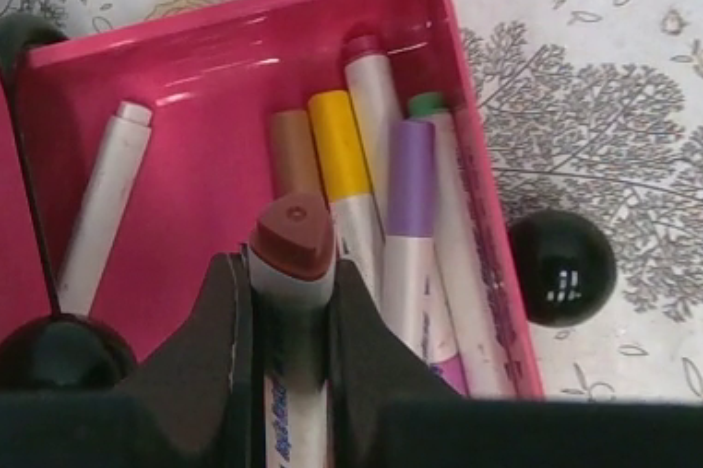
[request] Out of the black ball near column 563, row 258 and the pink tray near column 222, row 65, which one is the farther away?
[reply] the pink tray
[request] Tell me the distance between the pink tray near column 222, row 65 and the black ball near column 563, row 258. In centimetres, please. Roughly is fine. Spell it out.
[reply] eleven centimetres
